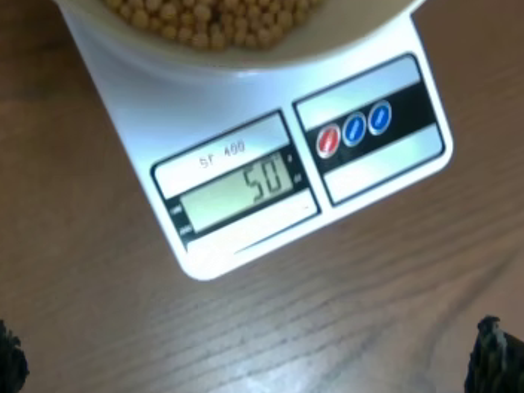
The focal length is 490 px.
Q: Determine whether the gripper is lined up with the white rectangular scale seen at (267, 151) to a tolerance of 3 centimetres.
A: Yes
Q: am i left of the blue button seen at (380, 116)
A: Yes
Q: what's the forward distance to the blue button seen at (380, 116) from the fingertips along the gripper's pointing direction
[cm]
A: 15.9
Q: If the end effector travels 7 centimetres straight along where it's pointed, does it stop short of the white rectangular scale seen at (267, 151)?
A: Yes
